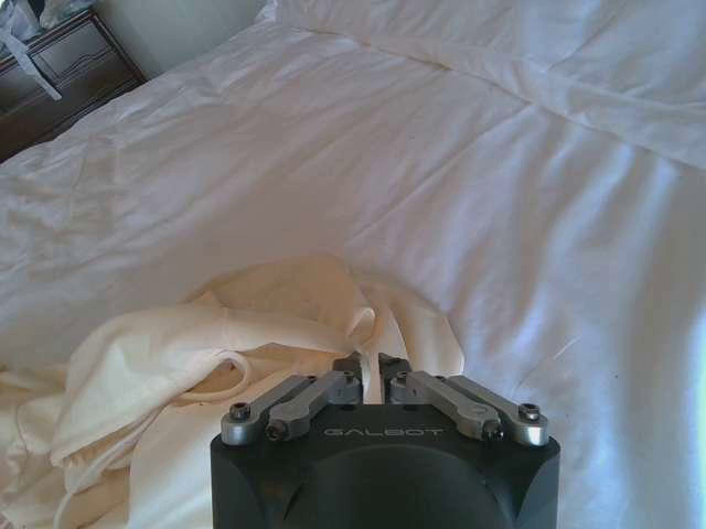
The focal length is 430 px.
3D distance between the point at [591, 381] and the point at [665, 352] - 0.042 metres
depth to the point at [665, 352] - 0.236 metres
depth reading for the point at [408, 147] - 0.462 metres
Distance (the point at [321, 28], the point at [152, 245]) - 0.666 metres
farther from lens, the point at [321, 28] or the point at [215, 220] - the point at [321, 28]
more remote of the point at [591, 381] and the point at [412, 187] - the point at [412, 187]
